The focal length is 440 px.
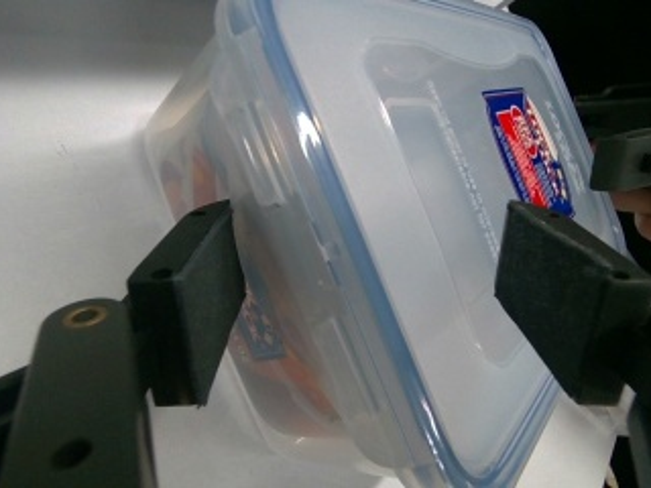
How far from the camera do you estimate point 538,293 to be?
0.083 metres

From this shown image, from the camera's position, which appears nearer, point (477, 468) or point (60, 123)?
point (477, 468)

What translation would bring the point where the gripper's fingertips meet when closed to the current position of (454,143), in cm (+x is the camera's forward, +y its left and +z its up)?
(0.6, -2.5, 2.2)

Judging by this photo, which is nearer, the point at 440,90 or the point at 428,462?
the point at 428,462

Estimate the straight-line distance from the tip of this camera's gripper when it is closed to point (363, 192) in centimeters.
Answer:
2.2

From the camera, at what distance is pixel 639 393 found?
0.211 ft

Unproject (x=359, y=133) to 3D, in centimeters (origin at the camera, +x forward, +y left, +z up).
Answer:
(9.0, -0.7, 2.3)

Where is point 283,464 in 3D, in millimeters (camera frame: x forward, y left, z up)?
(134, 13, -67)

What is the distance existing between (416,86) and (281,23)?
0.040 meters

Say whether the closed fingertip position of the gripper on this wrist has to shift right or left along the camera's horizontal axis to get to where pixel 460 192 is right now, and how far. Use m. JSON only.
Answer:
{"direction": "right", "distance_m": 0.025}

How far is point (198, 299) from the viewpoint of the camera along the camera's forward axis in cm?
7.4

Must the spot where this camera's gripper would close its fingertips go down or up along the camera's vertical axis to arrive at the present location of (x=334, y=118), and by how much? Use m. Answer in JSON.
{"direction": "up", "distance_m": 0.020}

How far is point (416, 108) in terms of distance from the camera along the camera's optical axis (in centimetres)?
10.6

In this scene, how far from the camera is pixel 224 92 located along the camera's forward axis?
0.087m

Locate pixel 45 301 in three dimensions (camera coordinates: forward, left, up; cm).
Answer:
(10.6, 6.6, -1.4)

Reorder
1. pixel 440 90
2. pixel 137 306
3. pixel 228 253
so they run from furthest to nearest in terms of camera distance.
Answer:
pixel 440 90 → pixel 228 253 → pixel 137 306

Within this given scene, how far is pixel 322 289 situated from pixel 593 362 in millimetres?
49

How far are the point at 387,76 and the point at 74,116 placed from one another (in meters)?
0.087

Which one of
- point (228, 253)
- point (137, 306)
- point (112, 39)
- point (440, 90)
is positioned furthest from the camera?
point (112, 39)

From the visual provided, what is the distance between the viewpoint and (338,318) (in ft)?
0.282

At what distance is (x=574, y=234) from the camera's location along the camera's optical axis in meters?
0.078

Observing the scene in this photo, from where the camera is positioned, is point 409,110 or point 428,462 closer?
point 428,462

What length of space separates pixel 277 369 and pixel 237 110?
0.064 m

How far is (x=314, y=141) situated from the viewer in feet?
0.267

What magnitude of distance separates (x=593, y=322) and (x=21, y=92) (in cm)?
14.1

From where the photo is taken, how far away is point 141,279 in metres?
0.068
